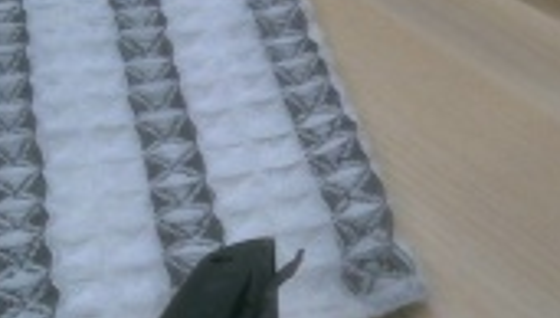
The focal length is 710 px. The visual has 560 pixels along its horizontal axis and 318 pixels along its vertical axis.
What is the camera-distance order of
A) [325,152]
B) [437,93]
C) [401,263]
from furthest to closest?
[437,93]
[325,152]
[401,263]

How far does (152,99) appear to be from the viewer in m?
0.184

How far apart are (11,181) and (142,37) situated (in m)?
0.053

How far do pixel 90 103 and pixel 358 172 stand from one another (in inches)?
2.76

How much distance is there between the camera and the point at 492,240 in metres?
0.155

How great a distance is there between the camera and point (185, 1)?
0.207 metres

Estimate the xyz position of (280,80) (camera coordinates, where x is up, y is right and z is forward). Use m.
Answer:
(0.019, 0.001, 0.183)

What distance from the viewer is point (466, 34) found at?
19.9 centimetres

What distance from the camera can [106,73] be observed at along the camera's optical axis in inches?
7.54

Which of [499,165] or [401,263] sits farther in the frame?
[499,165]

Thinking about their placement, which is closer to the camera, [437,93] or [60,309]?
[60,309]

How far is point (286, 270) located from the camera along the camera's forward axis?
14.5 centimetres

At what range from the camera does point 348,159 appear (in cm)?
16.3

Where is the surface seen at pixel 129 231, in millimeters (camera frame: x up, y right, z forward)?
(-16, -32, 159)

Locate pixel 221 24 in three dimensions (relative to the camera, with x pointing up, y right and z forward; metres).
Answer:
(0.035, -0.015, 0.200)

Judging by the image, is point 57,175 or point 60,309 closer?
point 60,309

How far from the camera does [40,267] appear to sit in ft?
0.510

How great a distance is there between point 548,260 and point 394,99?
59mm

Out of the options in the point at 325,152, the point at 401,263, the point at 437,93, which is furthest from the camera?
the point at 437,93

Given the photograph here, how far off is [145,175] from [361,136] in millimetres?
50

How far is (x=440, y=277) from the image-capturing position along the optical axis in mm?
150

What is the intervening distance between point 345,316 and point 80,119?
0.276ft
